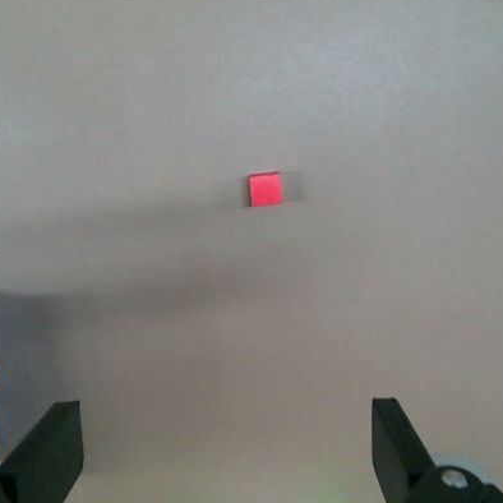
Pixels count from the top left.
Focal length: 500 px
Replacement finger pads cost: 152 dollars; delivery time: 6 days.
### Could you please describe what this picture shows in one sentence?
A small red cube sits on a plain greyish surface, with two dark gripper fingers visible at the bottom corners of the view.

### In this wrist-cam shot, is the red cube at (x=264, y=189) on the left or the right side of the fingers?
right

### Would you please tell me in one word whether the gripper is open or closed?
Open

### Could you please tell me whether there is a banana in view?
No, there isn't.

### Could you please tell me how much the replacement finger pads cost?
152 dollars

